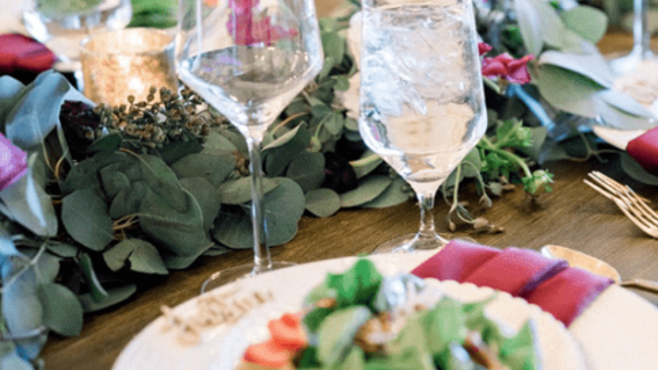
- 0.04 m: is the gold votive candle holder located at [126, 64] wider than that?
- Yes.
- Measure how far the wine glass located at [246, 30] and the gold votive candle holder located at [126, 64] are from each other. (in meters) Tell me briefly.
- Best guess: 0.28 m.
- Which of the two, the wine glass located at [246, 30] or the gold votive candle holder located at [126, 64], is further from the camera? Tell me briefly.
- The gold votive candle holder.
